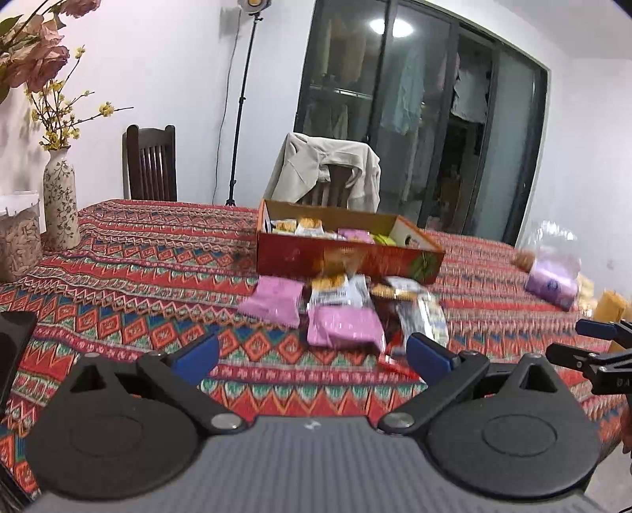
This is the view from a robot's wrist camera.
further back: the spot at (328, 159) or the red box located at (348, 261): the spot at (328, 159)
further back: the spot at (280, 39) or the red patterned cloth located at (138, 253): the spot at (280, 39)
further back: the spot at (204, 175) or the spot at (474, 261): the spot at (204, 175)
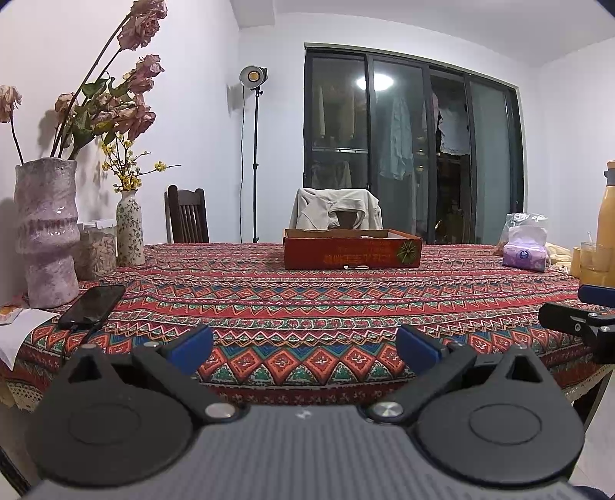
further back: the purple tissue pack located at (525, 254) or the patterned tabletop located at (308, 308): the purple tissue pack
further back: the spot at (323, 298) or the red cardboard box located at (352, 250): the red cardboard box located at (352, 250)
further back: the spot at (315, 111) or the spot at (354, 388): the spot at (315, 111)
